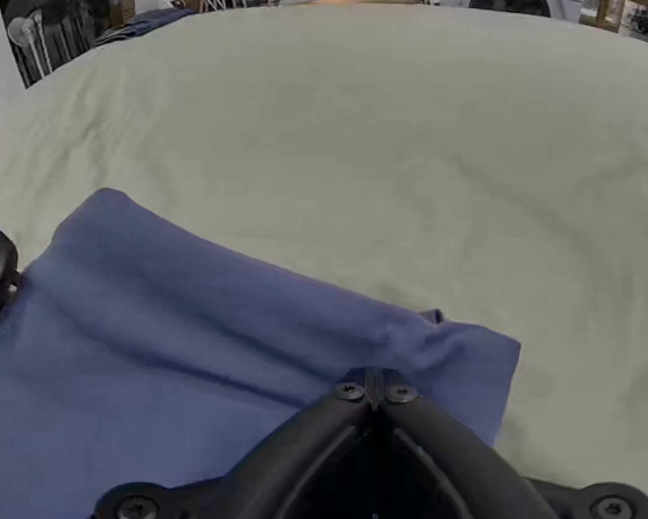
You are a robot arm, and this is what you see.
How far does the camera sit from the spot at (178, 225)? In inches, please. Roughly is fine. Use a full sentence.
In camera coordinates, the spot at (178, 225) has a depth of 8 in.
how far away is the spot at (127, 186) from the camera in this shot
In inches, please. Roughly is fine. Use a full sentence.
The range from the camera to the spot at (127, 186) is 9 in.
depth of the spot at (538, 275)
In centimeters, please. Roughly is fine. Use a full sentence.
The distance from the camera to the spot at (538, 275) is 14 cm.
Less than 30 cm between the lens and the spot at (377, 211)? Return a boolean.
True
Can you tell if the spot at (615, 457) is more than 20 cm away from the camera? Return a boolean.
False
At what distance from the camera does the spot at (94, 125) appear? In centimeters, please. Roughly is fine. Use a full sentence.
The spot at (94, 125) is at a depth of 33 cm.
